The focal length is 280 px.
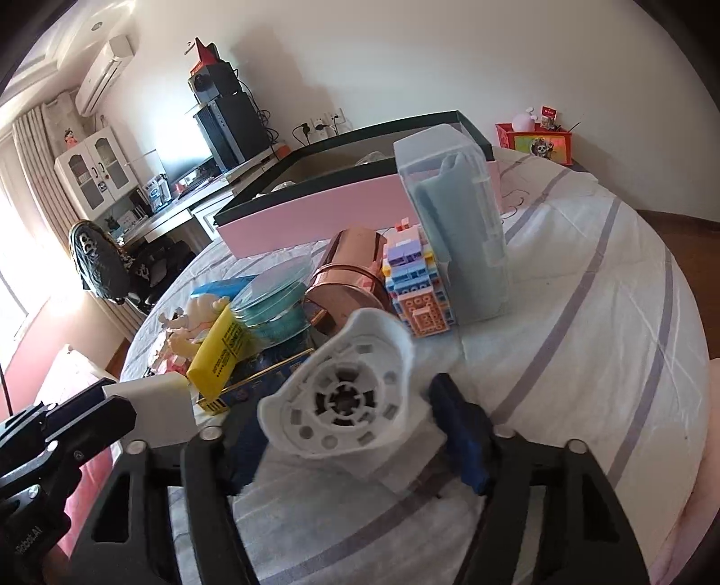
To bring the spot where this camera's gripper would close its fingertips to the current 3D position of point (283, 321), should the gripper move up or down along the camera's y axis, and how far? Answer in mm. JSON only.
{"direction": "up", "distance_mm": 29}

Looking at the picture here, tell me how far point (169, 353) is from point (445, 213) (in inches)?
7.69

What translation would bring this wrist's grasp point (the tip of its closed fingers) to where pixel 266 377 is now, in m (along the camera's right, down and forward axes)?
(-0.048, 0.000, 0.011)

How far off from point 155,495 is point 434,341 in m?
0.13

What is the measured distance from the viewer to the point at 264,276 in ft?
0.59

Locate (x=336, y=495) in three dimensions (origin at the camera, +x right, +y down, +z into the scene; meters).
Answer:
(-0.007, 0.075, 0.093)

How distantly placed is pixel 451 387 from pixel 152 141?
2.37m

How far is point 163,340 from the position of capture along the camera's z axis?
17.0cm

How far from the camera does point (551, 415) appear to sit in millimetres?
84

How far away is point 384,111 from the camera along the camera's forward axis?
3.592 feet

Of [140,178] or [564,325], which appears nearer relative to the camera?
[564,325]

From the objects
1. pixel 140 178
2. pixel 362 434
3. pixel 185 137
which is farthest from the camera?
pixel 140 178

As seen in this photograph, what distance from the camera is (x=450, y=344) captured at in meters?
0.13

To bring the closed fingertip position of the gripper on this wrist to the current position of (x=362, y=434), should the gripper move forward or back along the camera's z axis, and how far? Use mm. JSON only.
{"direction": "back", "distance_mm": 47}

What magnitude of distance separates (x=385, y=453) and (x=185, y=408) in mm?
95

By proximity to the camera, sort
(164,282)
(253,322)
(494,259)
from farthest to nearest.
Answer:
(164,282) → (253,322) → (494,259)

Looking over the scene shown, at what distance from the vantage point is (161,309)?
0.917 feet

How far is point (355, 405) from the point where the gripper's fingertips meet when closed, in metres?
0.04

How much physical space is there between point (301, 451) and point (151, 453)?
0.164ft

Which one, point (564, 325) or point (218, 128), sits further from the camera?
point (218, 128)

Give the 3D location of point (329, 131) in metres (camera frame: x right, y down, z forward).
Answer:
(-0.133, -0.913, 1.219)

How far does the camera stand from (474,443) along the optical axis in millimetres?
70

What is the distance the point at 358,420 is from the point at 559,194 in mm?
248

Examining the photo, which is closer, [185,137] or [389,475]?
[389,475]

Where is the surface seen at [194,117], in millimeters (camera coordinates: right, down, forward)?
(-762, -907, 913)

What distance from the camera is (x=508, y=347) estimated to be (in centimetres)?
11.4

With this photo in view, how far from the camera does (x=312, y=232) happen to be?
0.25 metres
